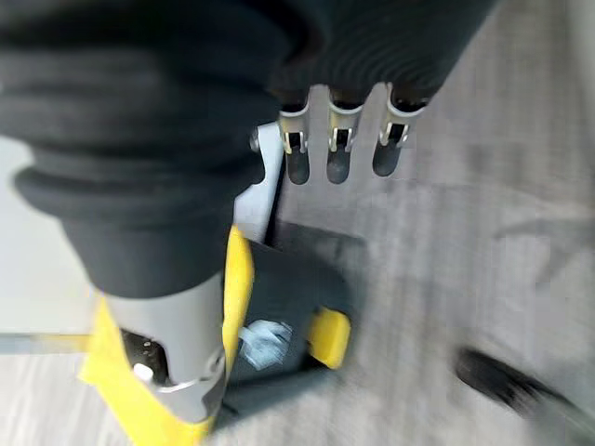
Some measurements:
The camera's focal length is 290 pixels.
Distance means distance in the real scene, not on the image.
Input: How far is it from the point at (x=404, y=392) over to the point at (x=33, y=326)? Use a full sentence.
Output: The point at (x=404, y=392) and the point at (x=33, y=326) sit about 65 cm from each other.
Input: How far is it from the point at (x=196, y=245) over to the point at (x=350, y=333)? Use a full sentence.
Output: The point at (x=196, y=245) and the point at (x=350, y=333) sit about 64 cm from each other.
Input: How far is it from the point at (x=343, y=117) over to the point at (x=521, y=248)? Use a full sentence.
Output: The point at (x=343, y=117) and the point at (x=521, y=248) sit about 54 cm from each other.
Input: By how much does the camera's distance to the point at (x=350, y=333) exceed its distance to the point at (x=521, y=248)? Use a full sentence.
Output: Relative to the camera, the point at (x=350, y=333) is deeper than the point at (x=521, y=248) by 13 cm.
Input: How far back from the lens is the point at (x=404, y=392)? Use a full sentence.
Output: The z-distance from the camera to the point at (x=404, y=392) is 56 cm.
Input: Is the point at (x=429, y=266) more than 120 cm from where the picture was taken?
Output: no
